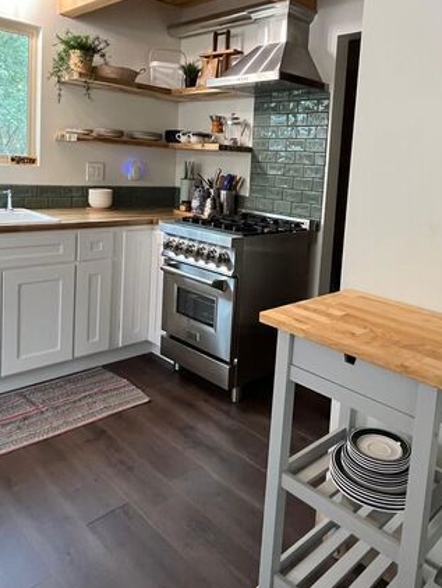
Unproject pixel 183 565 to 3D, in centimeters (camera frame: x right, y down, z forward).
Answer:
(-11, 86, 174)

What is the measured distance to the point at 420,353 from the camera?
110cm

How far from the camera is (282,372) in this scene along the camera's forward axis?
133cm

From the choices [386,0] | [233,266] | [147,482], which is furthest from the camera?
[233,266]

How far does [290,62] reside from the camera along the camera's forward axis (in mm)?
2564

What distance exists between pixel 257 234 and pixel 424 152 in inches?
51.8

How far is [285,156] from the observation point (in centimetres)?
299

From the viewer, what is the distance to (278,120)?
2981 mm

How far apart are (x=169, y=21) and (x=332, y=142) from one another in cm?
182

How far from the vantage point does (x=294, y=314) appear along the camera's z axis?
1.31 meters

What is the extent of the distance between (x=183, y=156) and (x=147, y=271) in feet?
3.86

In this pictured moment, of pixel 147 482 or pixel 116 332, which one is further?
pixel 116 332

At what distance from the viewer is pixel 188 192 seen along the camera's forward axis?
145 inches

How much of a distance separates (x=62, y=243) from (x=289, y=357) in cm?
181

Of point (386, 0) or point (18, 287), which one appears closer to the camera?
point (386, 0)

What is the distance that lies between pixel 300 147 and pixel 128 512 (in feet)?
7.01

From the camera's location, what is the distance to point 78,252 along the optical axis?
2.78 metres

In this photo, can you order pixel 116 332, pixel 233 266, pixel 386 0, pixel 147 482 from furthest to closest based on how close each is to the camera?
pixel 116 332 > pixel 233 266 > pixel 147 482 > pixel 386 0

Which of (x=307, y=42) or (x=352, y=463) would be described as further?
(x=307, y=42)

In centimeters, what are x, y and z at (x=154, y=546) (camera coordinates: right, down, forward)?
(-22, 84, 181)

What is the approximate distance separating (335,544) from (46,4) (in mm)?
3316

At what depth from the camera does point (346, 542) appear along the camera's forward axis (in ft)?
5.70

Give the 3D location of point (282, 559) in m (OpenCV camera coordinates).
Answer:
(0.19, 0.76, 1.54)
